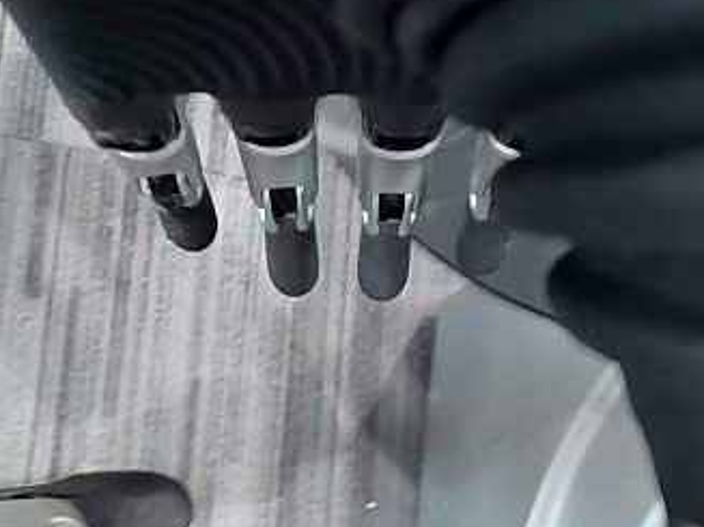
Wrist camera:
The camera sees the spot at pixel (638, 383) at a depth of 7.1 centimeters.
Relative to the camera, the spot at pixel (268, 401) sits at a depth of 53.2 centimeters.
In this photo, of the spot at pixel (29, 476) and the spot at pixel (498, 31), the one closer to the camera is the spot at pixel (498, 31).
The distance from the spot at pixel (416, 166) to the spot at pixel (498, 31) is 7.3 centimeters.
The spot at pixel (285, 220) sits 16.5 centimeters from the camera.
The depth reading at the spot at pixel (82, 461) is 48.8 centimeters.
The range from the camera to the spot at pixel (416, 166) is 13.5 centimeters.
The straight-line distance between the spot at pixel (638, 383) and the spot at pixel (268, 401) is 48.2 centimeters.
